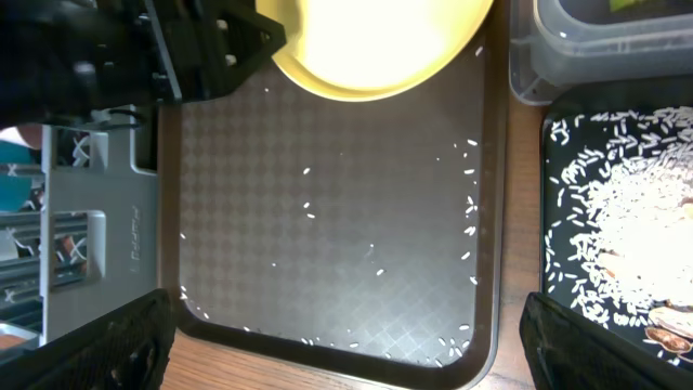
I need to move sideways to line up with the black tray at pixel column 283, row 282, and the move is 52 millimetres to the left.
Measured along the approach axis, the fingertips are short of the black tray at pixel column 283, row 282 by 170 millimetres.
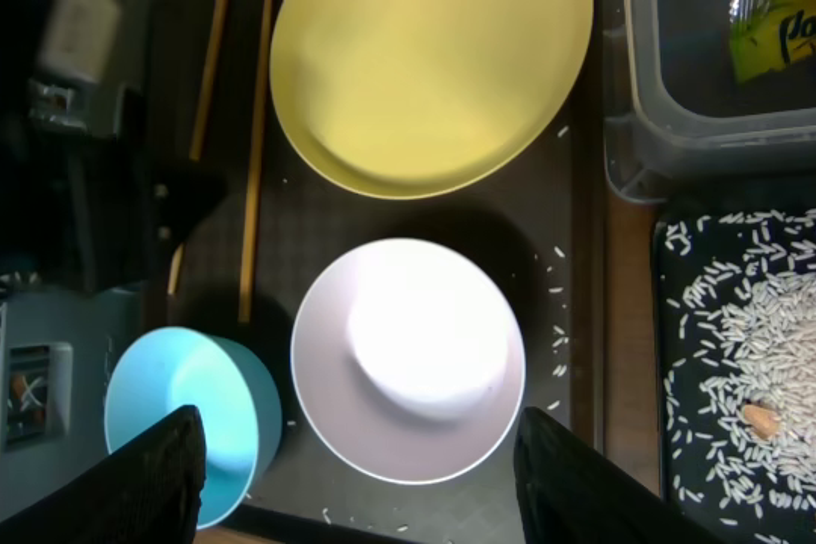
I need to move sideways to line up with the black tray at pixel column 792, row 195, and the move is 195 millimetres to the right.
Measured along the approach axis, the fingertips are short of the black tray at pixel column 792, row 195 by 141 millimetres.
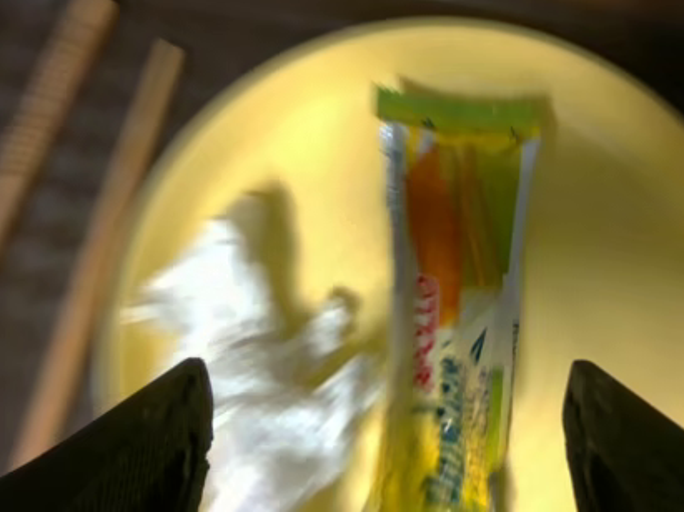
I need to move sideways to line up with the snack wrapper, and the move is 22 millimetres to the right.
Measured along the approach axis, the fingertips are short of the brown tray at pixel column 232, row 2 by 134 millimetres.
